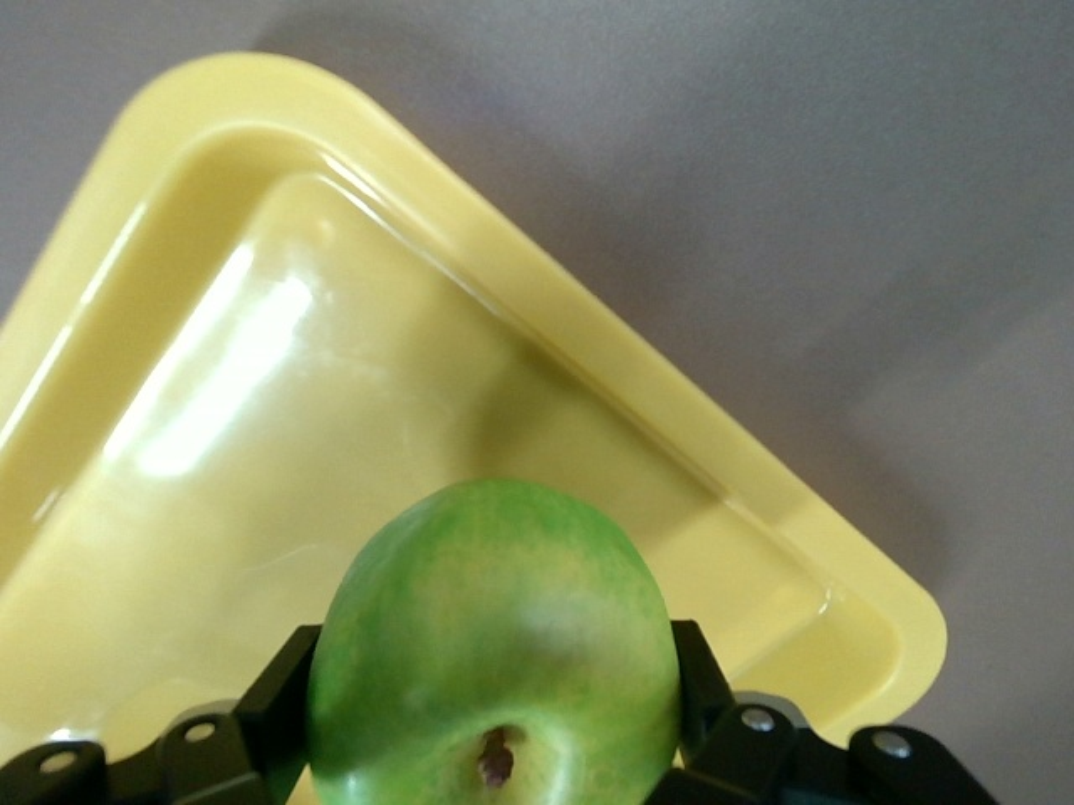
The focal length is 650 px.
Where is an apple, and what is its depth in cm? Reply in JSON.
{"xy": [497, 648], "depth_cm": 11.2}
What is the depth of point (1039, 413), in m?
0.191
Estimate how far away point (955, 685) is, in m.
0.240
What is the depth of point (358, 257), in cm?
16.3
